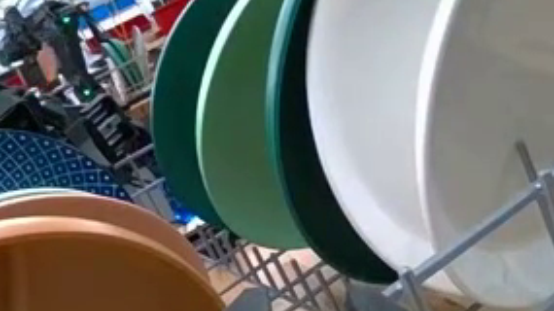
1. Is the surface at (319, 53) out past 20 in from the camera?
nope
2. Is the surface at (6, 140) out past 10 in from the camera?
yep
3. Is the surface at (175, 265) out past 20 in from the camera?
nope
